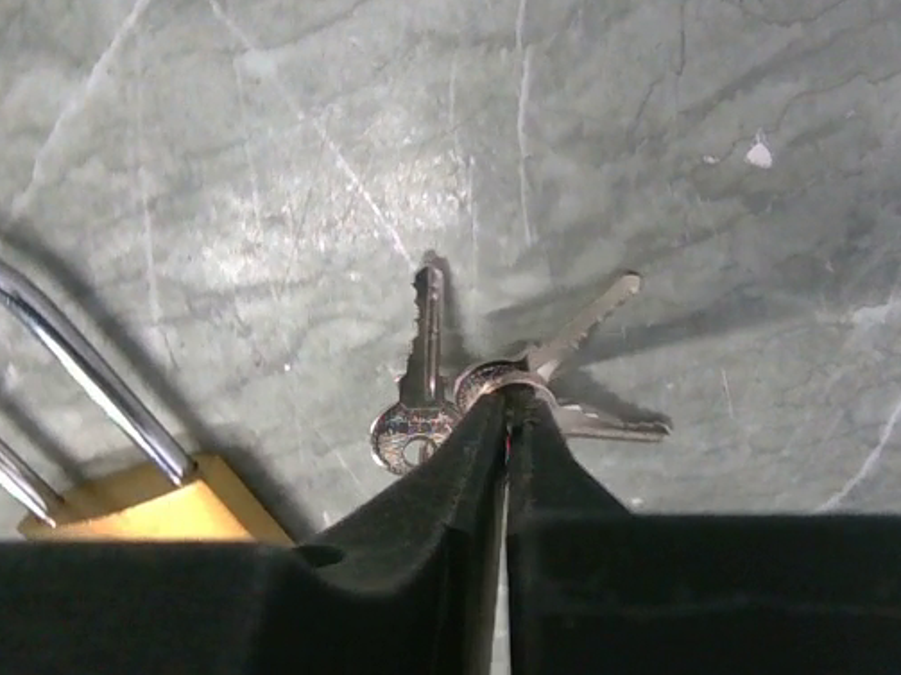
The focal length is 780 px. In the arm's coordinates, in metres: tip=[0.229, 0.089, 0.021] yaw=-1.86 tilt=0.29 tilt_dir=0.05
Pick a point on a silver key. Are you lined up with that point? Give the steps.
Silver key: pixel (525, 371)
Going straight down, the gripper lands at: (521, 369)
Offset right in the image: about 0.001 m
Offset up in the image: about -0.001 m
Image right, in the arm's axes = (cos(yaw), sin(yaw)) = (cos(-1.86), sin(-1.86)) = (-0.285, -0.958)
Image up, in the arm's axes = (-sin(yaw), cos(yaw)) = (0.958, -0.285)
Move = offset right * image right + offset up * image up = 0.001 * (-0.285, -0.958) + (-0.001) * (0.958, -0.285) = (-0.001, -0.001) m
Goal = tip + move = (0.229, 0.089) + (-0.001, -0.001) = (0.228, 0.088) m
Distance to move = sqrt((-0.001)^2 + (-0.001)^2) = 0.001 m
Lined up (within 0.02 m)? 0.001 < 0.02, so yes
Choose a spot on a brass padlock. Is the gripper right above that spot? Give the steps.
Brass padlock: pixel (178, 498)
Going straight down, the gripper lands at: (521, 369)
Offset right in the image: about -0.076 m
Offset up in the image: about -0.032 m
Image right, in the arm's axes = (cos(yaw), sin(yaw)) = (cos(-1.86), sin(-1.86)) = (-0.285, -0.958)
Image up, in the arm's axes = (-sin(yaw), cos(yaw)) = (0.958, -0.285)
Move = offset right * image right + offset up * image up = -0.076 * (-0.285, -0.958) + (-0.032) * (0.958, -0.285) = (-0.009, 0.082) m
Goal = tip + move = (0.229, 0.089) + (-0.009, 0.082) = (0.220, 0.171) m
Distance to move = sqrt((-0.009)^2 + 0.082^2) = 0.082 m
Lined up (within 0.02 m)? 0.082 >= 0.02, so no
